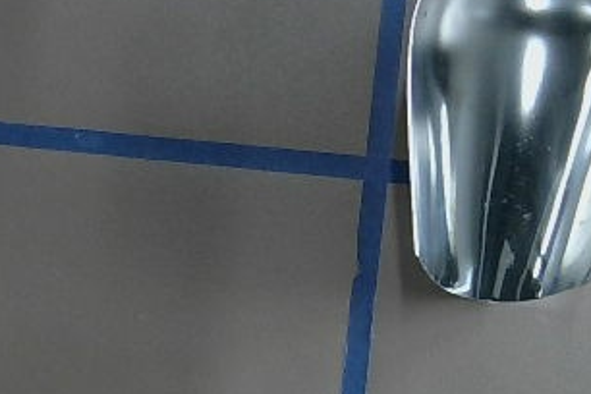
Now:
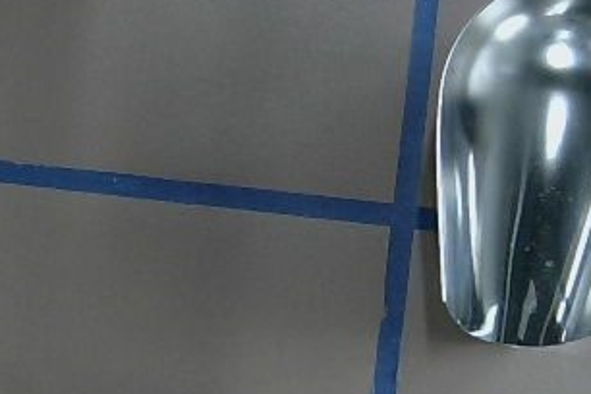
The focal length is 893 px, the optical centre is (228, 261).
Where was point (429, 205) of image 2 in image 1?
[402, 157]
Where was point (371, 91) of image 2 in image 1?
[342, 40]
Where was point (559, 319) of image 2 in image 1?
[536, 273]
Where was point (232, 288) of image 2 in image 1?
[200, 247]
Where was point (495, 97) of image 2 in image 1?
[469, 42]
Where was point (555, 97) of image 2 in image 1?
[532, 42]
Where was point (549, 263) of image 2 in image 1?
[526, 215]
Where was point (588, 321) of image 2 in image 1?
[566, 274]
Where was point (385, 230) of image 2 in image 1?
[357, 184]
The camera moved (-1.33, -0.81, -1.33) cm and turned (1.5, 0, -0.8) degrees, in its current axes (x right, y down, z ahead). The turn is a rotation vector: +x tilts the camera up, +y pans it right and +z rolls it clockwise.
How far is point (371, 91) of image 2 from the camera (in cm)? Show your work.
Match in image 1: (342, 40)
Lens distortion: small
Without the rotation = (342, 40) rotated by (-1.5, 0, 0.8) degrees = (344, 66)
Shift in x = 344 - 371 = -27 px
Pixels from centre = 344 - 228 = 116 px
Depth = (focal length · move right - pixels from centre · move ahead) / shift = (893 · (-1.33) - 116 · (-1.33)) / (-27) = (-1187.69 - (-154.28)) / (-27) = -1033.41 / (-27) = 38.3 cm
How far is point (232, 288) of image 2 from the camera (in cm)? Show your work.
Match in image 1: (200, 247)
Lens distortion: small
Without the rotation = (200, 247) rotated by (-1.5, 0, 0.8) degrees = (200, 270)
Shift in x = 200 - 232 = -32 px
Pixels from centre = 200 - 228 = -28 px
Depth = (focal length · move right - pixels from centre · move ahead) / shift = (893 · (-1.33) - (-28) · (-1.33)) / (-32) = (-1187.69 - 37.24) / (-32) = -1224.93 / (-32) = 38.3 cm
